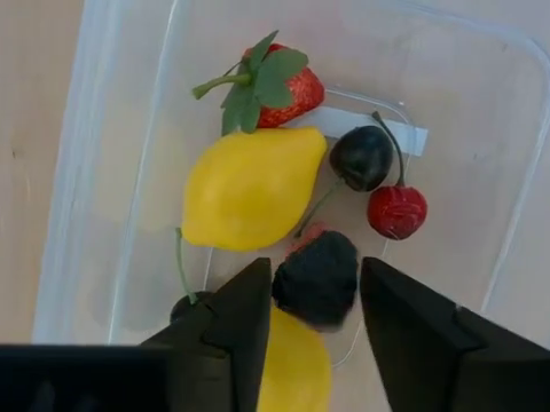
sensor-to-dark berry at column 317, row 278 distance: 10.5 centimeters
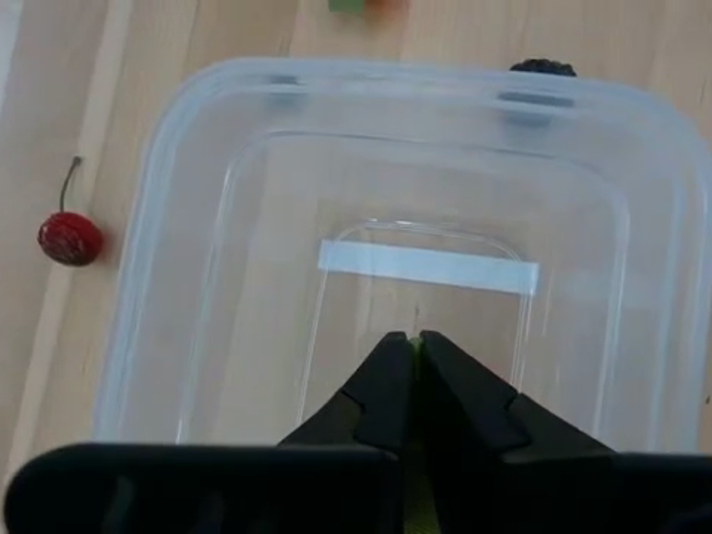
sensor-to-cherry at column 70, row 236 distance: 19.8 centimeters
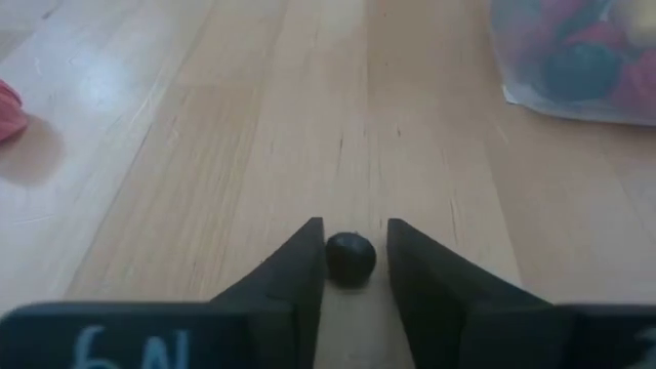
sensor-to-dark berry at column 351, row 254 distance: 9.6 centimeters
